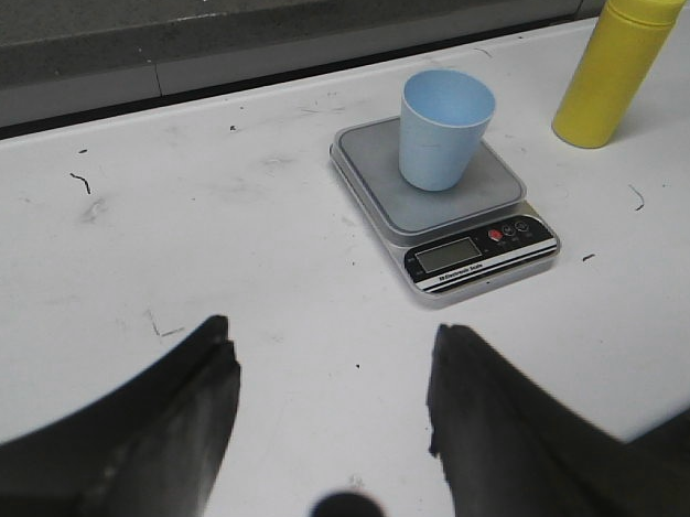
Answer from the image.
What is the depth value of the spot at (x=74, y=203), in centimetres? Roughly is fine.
approximately 49 centimetres
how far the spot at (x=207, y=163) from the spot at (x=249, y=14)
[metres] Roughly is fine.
approximately 0.16 metres
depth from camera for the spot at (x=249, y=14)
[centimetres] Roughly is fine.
approximately 54 centimetres
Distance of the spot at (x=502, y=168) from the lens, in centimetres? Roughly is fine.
approximately 51 centimetres
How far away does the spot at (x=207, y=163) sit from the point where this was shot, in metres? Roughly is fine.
approximately 0.54 metres
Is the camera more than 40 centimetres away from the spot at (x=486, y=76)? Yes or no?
yes
